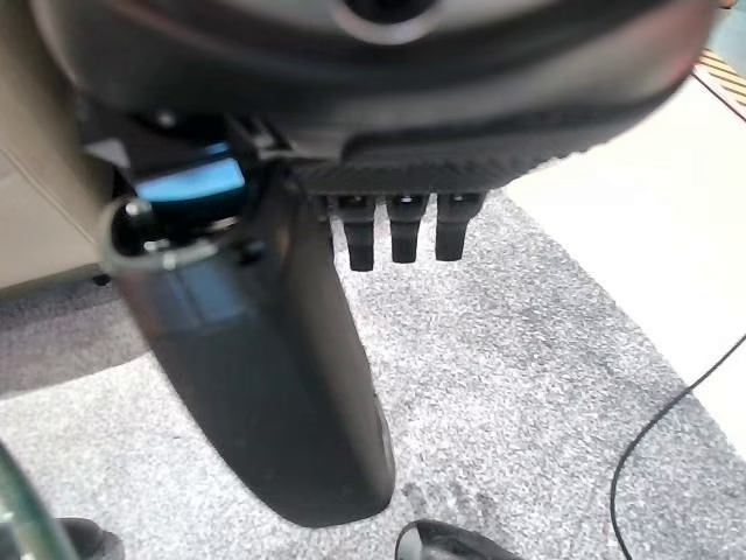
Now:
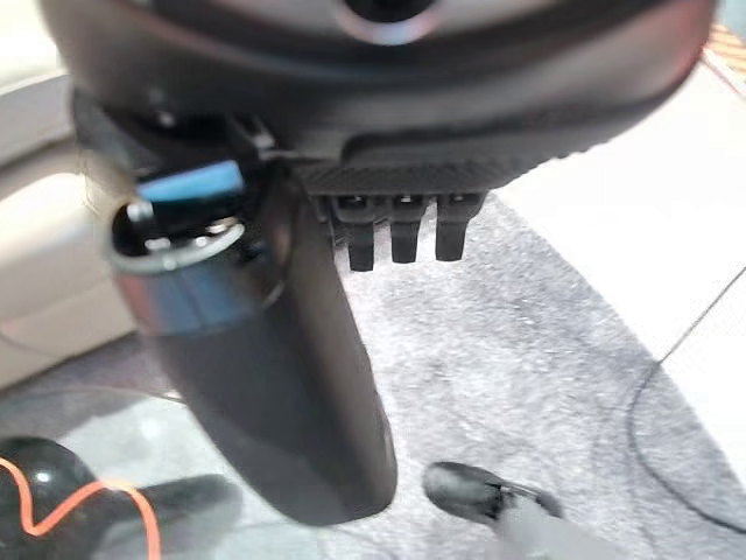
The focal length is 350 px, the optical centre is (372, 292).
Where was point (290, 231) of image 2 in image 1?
on the gripper
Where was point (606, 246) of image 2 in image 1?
[629, 260]
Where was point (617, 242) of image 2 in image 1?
[640, 256]
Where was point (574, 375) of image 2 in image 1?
[599, 410]
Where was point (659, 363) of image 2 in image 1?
[699, 401]
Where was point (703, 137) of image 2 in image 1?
[720, 163]
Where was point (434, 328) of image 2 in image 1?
[420, 334]
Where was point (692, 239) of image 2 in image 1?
[722, 263]
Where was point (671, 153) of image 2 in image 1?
[690, 174]
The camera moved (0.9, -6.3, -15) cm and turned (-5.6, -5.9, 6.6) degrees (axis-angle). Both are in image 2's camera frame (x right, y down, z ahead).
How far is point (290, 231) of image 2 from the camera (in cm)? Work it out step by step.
In image 1: it moves with the camera, so can't triangulate
Estimated depth: about 6.4 cm
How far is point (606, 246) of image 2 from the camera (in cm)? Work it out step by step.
In image 1: (629, 260)
Lens distortion: small
With the camera's turn undone = (629, 260) rotated by (5.6, 5.9, -6.6) degrees = (687, 186)
Parallax in x = 687 - 606 = 81 px
Pixels from centre = 687 - 372 = 315 px
Depth = (focal length * move right - pixels from centre * move ahead) / parallax = (350 * 0.9 - 315 * (-15)) / 81 = (315 - (-4725)) / 81 = 5040 / 81 = 62.2 cm
